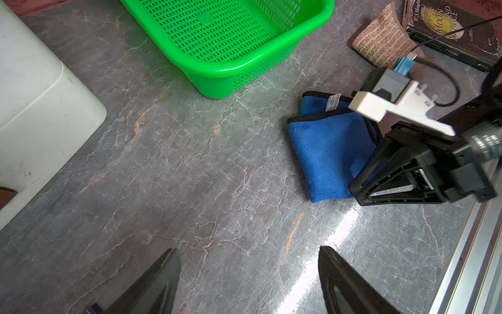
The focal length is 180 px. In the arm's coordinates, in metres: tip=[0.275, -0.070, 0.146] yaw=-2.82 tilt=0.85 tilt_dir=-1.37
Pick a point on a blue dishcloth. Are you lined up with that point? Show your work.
Blue dishcloth: at (326, 152)
Going straight down, the gripper lands at: (236, 239)
Error right in the image ~ 0.133 m
Error up in the image ~ 0.112 m
Image right, in the arm's axes = (cos(yaw), sin(yaw)) = (cos(-2.82), sin(-2.82)) = (-0.949, -0.316)
Image up, in the arm's axes = (-sin(yaw), cos(yaw)) = (0.316, -0.949)
Move = error right * image right + error up * image up = 0.133 * (-0.949, -0.316) + 0.112 * (0.316, -0.949) = (-0.091, -0.148) m
Goal = tip + move = (0.275, -0.070) + (-0.091, -0.148) = (0.184, -0.218) m
Distance to move = sqrt((-0.091)**2 + (-0.148)**2) = 0.174 m
Lined up (within 0.02 m)? 0.174 >= 0.02, so no
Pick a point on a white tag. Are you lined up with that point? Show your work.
White tag: at (332, 101)
Going straight down, the gripper lands at: (236, 239)
Error right in the image ~ 0.157 m
Error up in the image ~ 0.197 m
Image right, in the arm's axes = (cos(yaw), sin(yaw)) = (cos(-2.82), sin(-2.82)) = (-0.949, -0.316)
Image up, in the arm's axes = (-sin(yaw), cos(yaw)) = (0.316, -0.949)
Move = error right * image right + error up * image up = 0.157 * (-0.949, -0.316) + 0.197 * (0.316, -0.949) = (-0.087, -0.237) m
Goal = tip + move = (0.275, -0.070) + (-0.087, -0.237) = (0.188, -0.307) m
Distance to move = sqrt((-0.087)**2 + (-0.237)**2) = 0.252 m
Lined up (within 0.02 m)? 0.252 >= 0.02, so no
